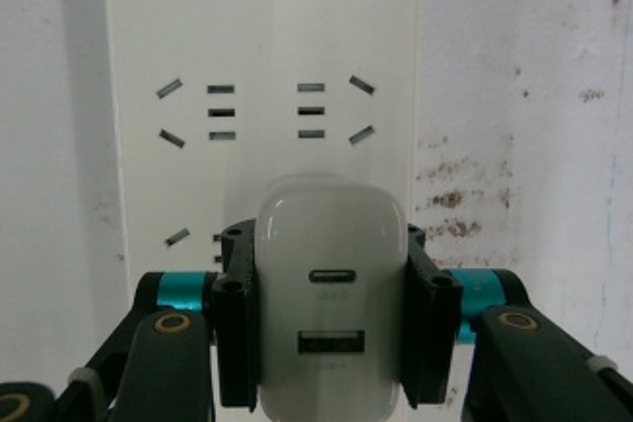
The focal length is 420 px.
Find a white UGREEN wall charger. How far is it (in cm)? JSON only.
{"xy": [331, 224], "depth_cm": 8.5}
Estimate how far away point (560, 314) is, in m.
0.159
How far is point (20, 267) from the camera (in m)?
0.155
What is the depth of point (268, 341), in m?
0.088
